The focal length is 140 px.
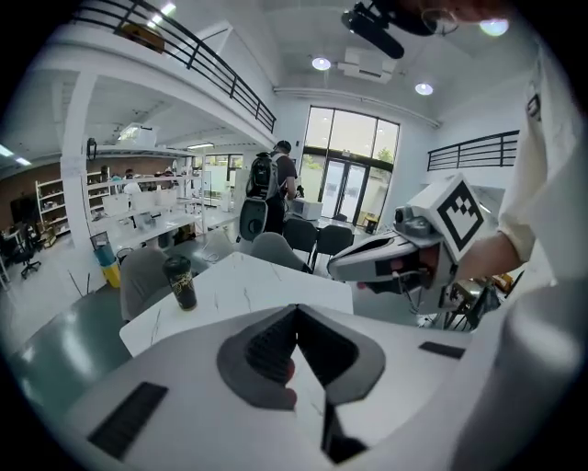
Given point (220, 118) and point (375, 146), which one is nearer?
point (220, 118)

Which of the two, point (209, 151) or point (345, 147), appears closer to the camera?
point (345, 147)

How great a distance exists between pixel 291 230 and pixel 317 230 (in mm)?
312

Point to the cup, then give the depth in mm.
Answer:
[180,281], 328 mm

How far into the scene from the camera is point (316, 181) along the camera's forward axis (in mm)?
5323

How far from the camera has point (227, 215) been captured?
4683mm

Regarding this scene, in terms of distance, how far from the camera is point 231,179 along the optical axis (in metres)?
6.25

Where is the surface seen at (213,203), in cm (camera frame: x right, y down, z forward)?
(-389.6, -148.1, 603.5)

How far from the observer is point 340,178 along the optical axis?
5114 mm

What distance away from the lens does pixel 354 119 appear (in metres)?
4.27

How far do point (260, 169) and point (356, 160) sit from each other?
5029mm

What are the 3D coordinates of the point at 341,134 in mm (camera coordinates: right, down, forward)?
(1826, -3910, 4590)

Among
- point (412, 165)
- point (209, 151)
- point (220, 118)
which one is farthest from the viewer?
point (209, 151)

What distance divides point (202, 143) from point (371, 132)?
6474 mm

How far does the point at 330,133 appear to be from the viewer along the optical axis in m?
4.66

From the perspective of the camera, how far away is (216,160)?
593.6cm

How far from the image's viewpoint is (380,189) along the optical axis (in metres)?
4.88

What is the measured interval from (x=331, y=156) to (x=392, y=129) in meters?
2.87
